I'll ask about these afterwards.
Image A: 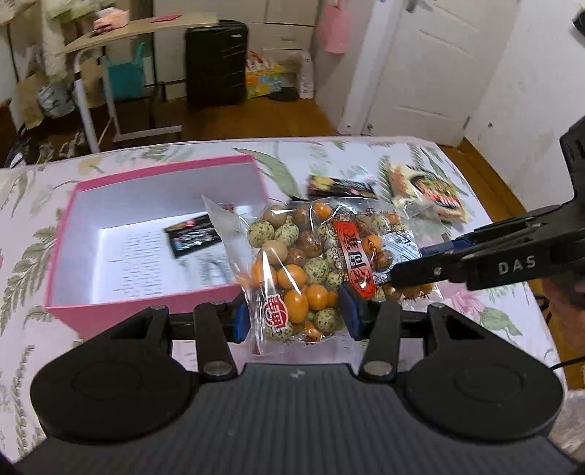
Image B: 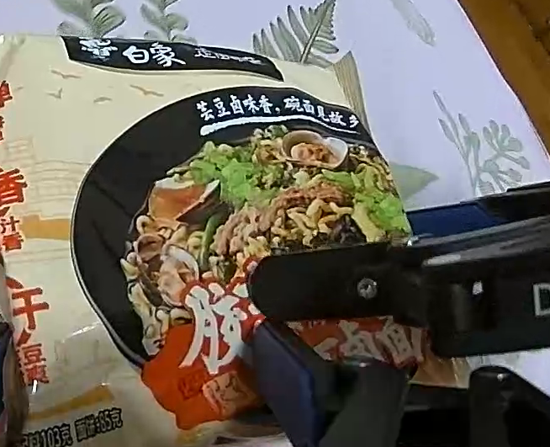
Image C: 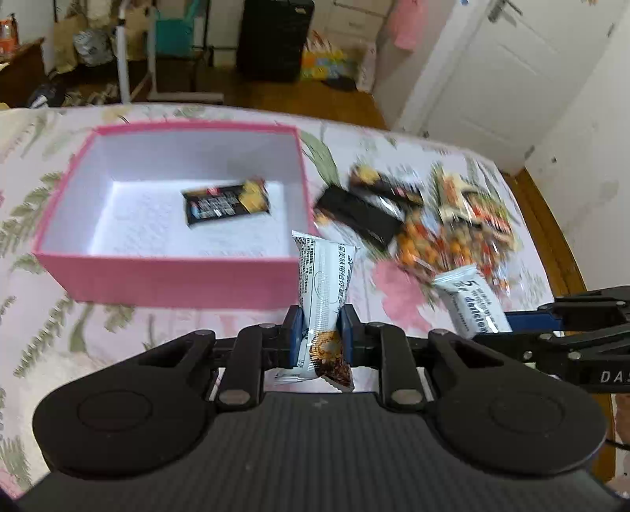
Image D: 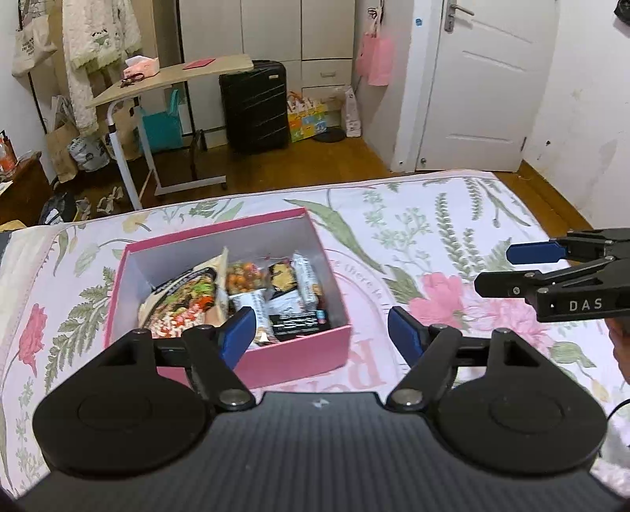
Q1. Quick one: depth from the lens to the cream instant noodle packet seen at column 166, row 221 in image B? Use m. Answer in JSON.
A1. {"value_m": 0.163}

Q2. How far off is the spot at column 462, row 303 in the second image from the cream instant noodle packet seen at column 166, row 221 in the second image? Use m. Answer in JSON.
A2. {"value_m": 0.078}

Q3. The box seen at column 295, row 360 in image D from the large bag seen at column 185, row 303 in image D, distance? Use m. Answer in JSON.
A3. {"value_m": 0.141}

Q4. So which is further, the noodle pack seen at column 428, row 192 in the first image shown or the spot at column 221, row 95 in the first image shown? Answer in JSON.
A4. {"value": "spot at column 221, row 95 in the first image shown"}

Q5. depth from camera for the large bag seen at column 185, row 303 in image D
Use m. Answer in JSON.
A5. {"value_m": 0.313}

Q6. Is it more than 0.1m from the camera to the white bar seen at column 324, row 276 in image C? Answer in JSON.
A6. {"value": true}

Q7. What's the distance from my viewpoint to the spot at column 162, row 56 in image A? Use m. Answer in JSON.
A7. {"value_m": 1.261}

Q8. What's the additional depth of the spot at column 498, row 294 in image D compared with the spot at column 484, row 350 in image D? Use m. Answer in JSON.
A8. {"value_m": 0.091}

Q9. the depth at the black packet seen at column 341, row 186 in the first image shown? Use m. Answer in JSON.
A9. {"value_m": 0.470}

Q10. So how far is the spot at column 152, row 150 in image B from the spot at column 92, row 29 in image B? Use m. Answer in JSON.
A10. {"value_m": 0.141}

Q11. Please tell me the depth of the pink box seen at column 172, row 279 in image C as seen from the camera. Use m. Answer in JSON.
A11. {"value_m": 0.245}

